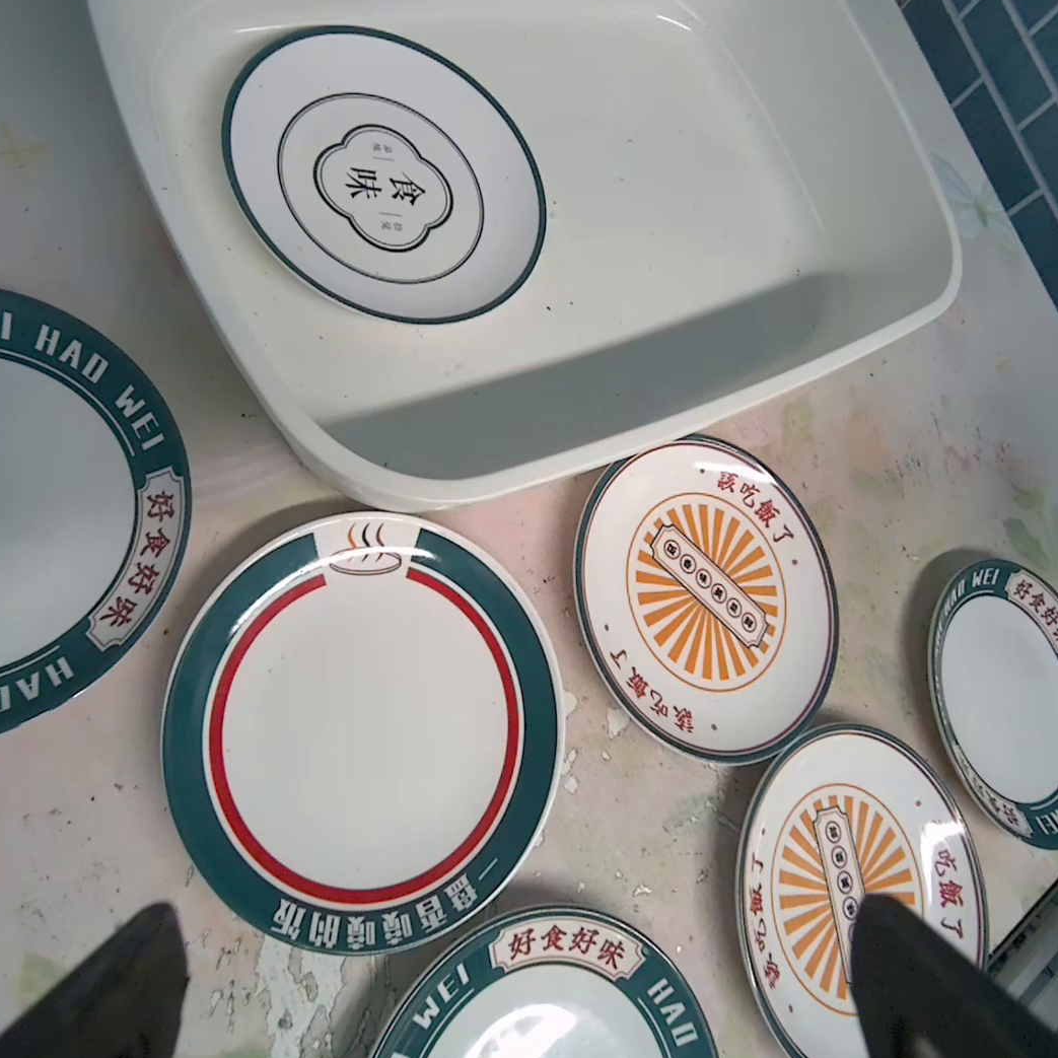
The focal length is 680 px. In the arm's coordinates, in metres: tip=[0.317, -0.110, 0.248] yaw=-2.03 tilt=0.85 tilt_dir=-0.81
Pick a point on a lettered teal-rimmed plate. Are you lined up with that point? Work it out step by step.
Lettered teal-rimmed plate: pixel (557, 1000)
Spot straight below the gripper: (314, 825)
Gap right in the image ≈ 0.115 m
Gap up in the image ≈ -0.075 m
Image right, in the arm's axes = (cos(yaw), sin(yaw)) = (cos(-2.03), sin(-2.03)) = (-0.443, -0.896)
Image up, in the arm's axes = (-sin(yaw), cos(yaw)) = (0.896, -0.443)
Move = gap right · image right + gap up · image up = 0.115 · (-0.443, -0.896) + (-0.075) · (0.896, -0.443) = (-0.118, -0.070) m
New position = tip + move = (0.317, -0.110) + (-0.118, -0.070) = (0.199, -0.180) m
Length of the move = √((-0.118)² + (-0.070)²) = 0.137 m
Lined up (within 0.02 m)? 0.137 ≥ 0.02, so no
